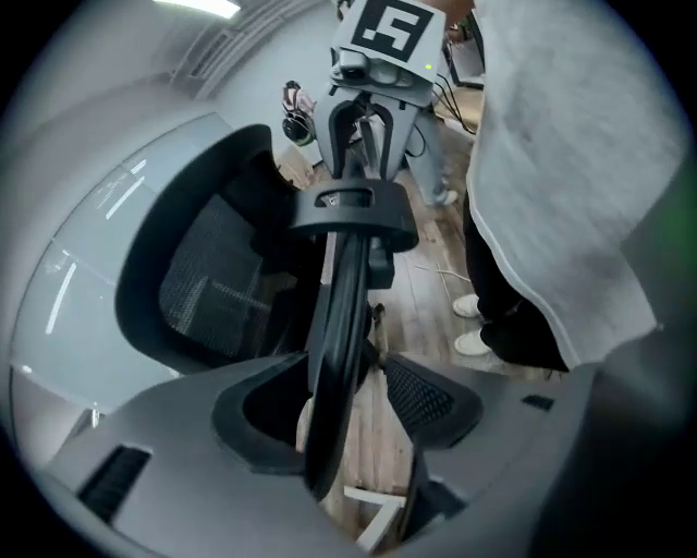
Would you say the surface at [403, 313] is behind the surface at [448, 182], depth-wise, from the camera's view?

No.

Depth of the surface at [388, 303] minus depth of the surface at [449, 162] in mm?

-269 mm.

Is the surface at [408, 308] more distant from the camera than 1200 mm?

No.

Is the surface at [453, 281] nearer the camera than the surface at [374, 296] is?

Yes.

